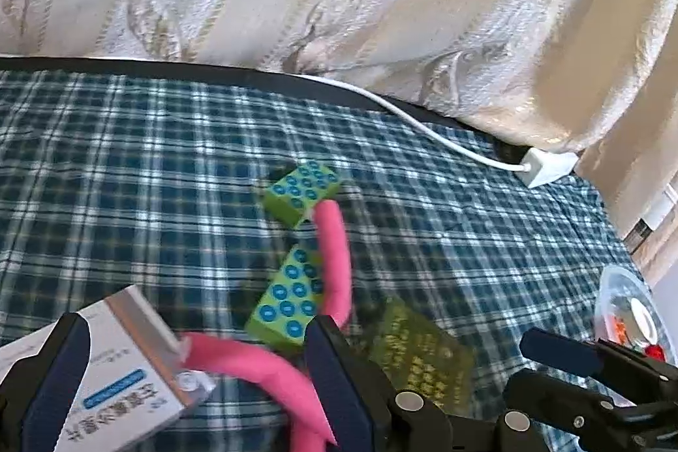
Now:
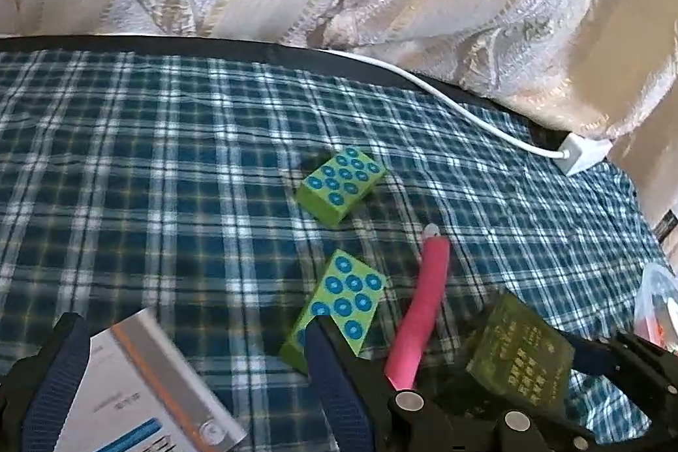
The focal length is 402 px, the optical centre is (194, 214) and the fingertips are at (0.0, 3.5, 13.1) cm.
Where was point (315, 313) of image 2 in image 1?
[275, 294]
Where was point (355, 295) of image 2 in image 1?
[310, 280]
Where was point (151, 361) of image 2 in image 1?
[138, 326]
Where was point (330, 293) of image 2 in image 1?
[288, 278]
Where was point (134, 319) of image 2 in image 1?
[124, 292]
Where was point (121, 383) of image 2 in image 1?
[113, 341]
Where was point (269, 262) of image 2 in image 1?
[237, 255]
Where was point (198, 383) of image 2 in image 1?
[177, 344]
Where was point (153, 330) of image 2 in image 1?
[140, 301]
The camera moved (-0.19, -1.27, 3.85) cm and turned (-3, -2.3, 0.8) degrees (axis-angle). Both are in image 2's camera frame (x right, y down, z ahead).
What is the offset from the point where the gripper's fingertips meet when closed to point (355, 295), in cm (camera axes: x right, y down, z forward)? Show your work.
Same point in image 1: (310, 280)
Lens distortion: small
Corrected for the turn = (310, 280) rotated by (3, 2.3, -0.8) degrees = (328, 257)
Disparity in y = 257 - 295 = -38 px
Pixels from centre = 257 - 214 = 43 px
Depth = (focal length × move down - pixels from centre × move ahead) / disparity = (402 × (-1.27) - 43 × 3.85) / (-38) = (-510.54 - 165.55) / (-38) = -676.09 / (-38) = 17.8 cm
Right of the camera ≈ 7.7 cm
Down from the camera ≈ 3.9 cm
Offset = (right, down, depth) - fingertips = (7.7, 3.9, 17.8) - (0.0, 3.5, 13.1) = (7.7, 0.4, 4.7) cm
Between the fingers? no
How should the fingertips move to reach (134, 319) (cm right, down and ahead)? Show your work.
Same point in image 1: (124, 292)
Lens distortion: small
Corrected for the turn = (124, 292) rotated by (3, 2.3, -0.8) degrees = (142, 271)
Disparity in y = 271 - 319 = -48 px
Pixels from centre = 271 - 214 = 57 px
Depth = (focal length × move down - pixels from centre × move ahead) / disparity = (402 × (-1.27) - 57 × 3.85) / (-48) = (-510.54 - 219.45) / (-48) = -729.99 / (-48) = 15.2 cm
Right of the camera = (x - centre x) × depth / focal length = (134 - 194) × 15.2 / 402 = -2.3 cm
Down from the camera = (y - centre y) × depth / focal length = (319 - 214) × 15.2 / 402 = 4.0 cm
Offset = (right, down, depth) - fingertips = (-2.3, 4.0, 15.2) - (0.0, 3.5, 13.1) = (-2.3, 0.5, 2.1) cm
Between the fingers? no
